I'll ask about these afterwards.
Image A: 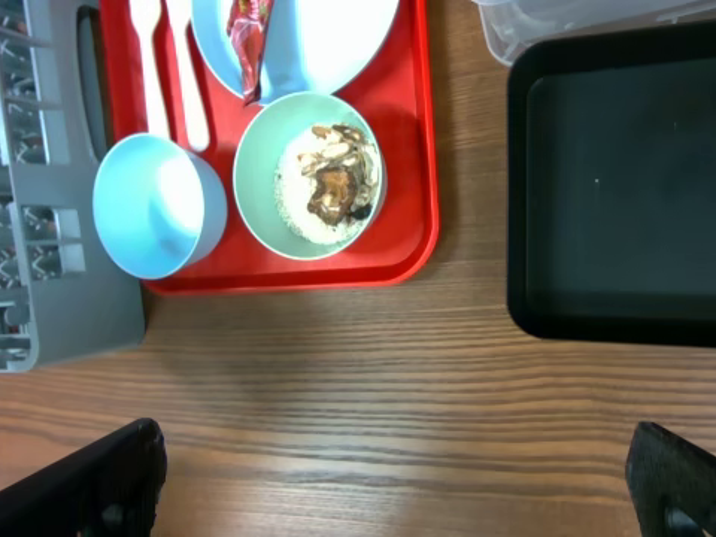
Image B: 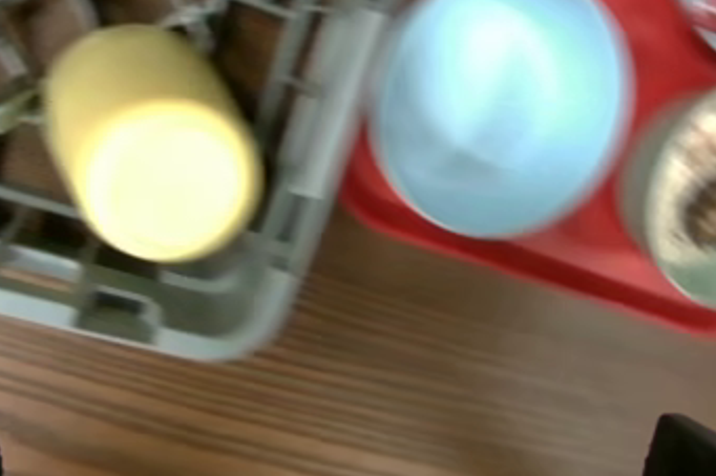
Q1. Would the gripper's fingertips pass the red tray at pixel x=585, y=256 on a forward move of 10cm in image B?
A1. no

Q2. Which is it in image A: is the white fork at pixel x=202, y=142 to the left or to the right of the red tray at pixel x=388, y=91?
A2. left

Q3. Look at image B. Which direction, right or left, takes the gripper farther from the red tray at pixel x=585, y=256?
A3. left

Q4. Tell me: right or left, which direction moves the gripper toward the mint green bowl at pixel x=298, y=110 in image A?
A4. left

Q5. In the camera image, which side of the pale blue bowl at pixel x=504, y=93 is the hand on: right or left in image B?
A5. left

